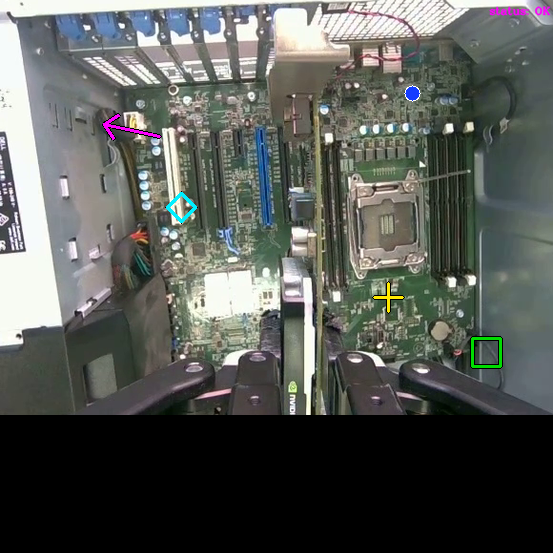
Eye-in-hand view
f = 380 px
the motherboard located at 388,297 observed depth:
14.7 inches
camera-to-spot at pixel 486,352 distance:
14.5 inches
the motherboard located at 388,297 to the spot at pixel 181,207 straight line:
8.7 inches
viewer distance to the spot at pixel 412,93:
14.0 inches
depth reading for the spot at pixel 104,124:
11.0 inches
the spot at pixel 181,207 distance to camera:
13.4 inches
